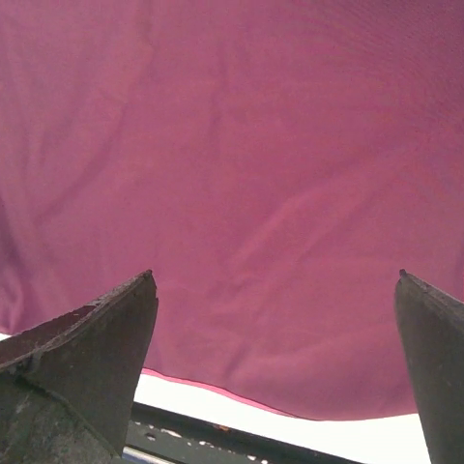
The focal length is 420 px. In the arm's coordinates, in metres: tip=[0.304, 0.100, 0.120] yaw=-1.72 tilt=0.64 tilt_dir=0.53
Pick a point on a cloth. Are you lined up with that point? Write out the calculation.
Cloth: pixel (231, 144)
Spot straight below the gripper: (354, 193)
Gap right in the picture ≈ -0.080 m
Gap up in the picture ≈ 0.020 m
Picture right, in the arm's axes = (cos(yaw), sin(yaw)) = (cos(-1.72), sin(-1.72)) = (-0.149, -0.989)
Picture up, in the arm's axes = (-sin(yaw), cos(yaw)) = (0.989, -0.149)
Move = gap right * picture right + gap up * picture up = -0.080 * (-0.149, -0.989) + 0.020 * (0.989, -0.149) = (0.032, 0.076) m
Goal = tip + move = (0.304, 0.100) + (0.032, 0.076) = (0.336, 0.176) m
Length of the move = sqrt(0.032^2 + 0.076^2) = 0.082 m
Lined up (within 0.02 m)? 0.082 >= 0.02, so no
